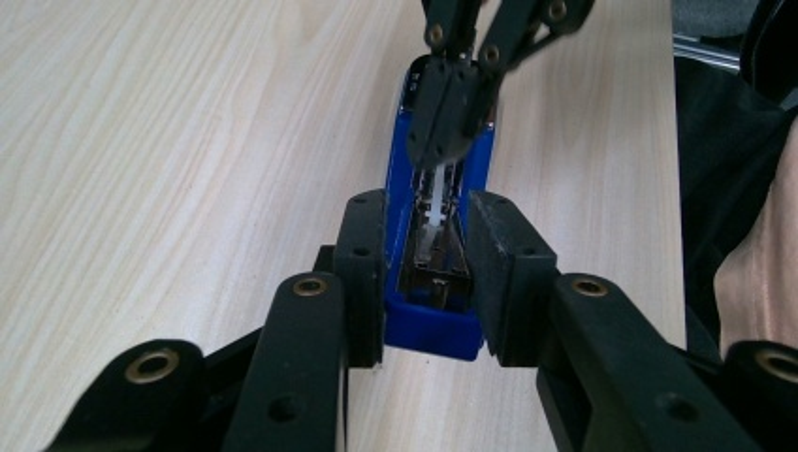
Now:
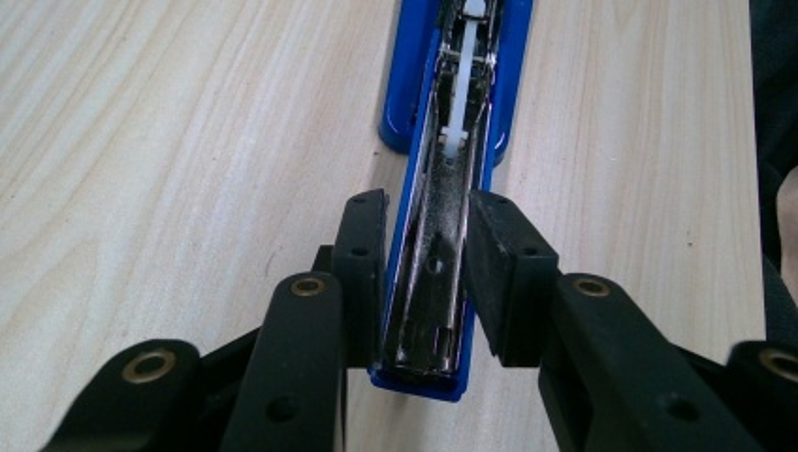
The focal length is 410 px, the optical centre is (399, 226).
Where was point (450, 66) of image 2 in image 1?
[422, 211]
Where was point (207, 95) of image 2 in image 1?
[249, 227]
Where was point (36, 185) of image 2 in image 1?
[132, 303]
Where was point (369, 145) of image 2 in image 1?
hidden
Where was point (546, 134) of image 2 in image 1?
hidden
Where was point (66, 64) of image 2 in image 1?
[151, 210]
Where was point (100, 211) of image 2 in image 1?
[175, 322]
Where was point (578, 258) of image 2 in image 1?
hidden
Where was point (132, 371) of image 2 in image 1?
on the gripper
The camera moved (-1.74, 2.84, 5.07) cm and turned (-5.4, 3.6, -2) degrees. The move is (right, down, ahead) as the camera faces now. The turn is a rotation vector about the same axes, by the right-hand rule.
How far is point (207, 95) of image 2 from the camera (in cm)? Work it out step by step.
Match in image 1: (249, 227)
Lens distortion: small
With the camera's turn undone = (249, 227) rotated by (5.4, -3.6, 2) degrees = (219, 182)
Disparity in y = 182 - 95 = 87 px
Pixels from centre = 182 - 226 = -44 px
Depth = (focal length · move down - pixels from centre · move ahead) / disparity = (410 · 2.84 - (-44) · 5.07) / 87 = (1164.4 - (-223.08)) / 87 = 1387.48 / 87 = 15.9 cm
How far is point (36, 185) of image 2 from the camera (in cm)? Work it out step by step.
Match in image 1: (132, 303)
Lens distortion: small
With the camera's turn undone = (132, 303) rotated by (5.4, -3.6, 2) degrees = (95, 256)
Disparity in y = 256 - 185 = 71 px
Pixels from centre = 256 - 226 = 30 px
Depth = (focal length · move down - pixels from centre · move ahead) / disparity = (410 · 2.84 - 30 · 5.07) / 71 = (1164.4 - 152.1) / 71 = 1012.3 / 71 = 14.3 cm
